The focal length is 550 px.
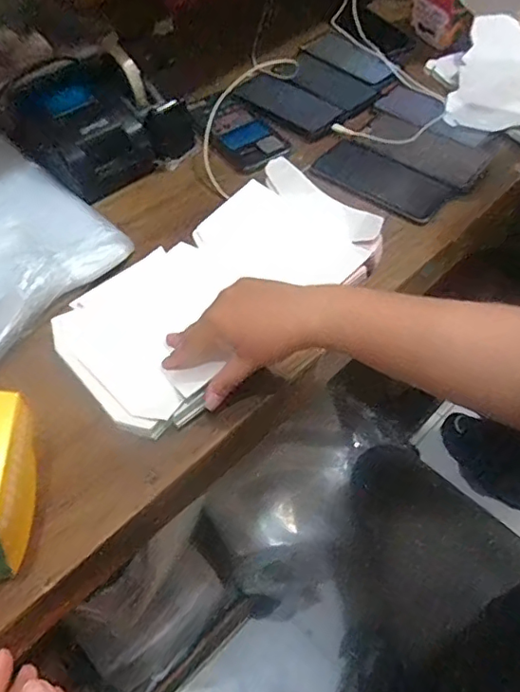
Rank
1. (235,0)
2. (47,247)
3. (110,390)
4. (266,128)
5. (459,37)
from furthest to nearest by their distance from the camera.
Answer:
(235,0) > (459,37) > (266,128) > (47,247) > (110,390)

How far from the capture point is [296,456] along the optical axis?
0.926 m

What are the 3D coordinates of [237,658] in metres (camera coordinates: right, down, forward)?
(-0.044, 0.611, 1.069)

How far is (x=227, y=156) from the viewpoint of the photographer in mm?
699

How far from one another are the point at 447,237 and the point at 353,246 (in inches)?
5.35

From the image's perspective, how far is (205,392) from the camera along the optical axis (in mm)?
473

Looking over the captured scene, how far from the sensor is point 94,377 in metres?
0.502

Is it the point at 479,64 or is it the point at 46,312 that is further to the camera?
the point at 479,64

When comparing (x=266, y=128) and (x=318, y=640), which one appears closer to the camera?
(x=266, y=128)

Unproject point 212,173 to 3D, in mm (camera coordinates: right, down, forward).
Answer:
(-60, -215, 684)

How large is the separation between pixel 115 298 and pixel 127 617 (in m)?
0.545

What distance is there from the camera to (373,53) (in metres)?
0.821

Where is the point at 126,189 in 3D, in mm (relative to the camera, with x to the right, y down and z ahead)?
(-165, -194, 676)

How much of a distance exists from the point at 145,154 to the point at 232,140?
0.385ft

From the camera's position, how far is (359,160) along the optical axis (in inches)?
27.74

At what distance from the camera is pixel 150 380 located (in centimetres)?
50.0

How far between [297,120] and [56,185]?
1.071 feet

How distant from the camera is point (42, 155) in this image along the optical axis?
26.65 inches

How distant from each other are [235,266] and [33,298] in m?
0.207

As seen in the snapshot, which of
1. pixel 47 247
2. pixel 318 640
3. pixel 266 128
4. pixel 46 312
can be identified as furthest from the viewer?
pixel 318 640

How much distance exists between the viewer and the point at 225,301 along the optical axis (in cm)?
46.0

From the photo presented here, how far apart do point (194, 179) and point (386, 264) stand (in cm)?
26.0

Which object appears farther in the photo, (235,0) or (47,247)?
(235,0)
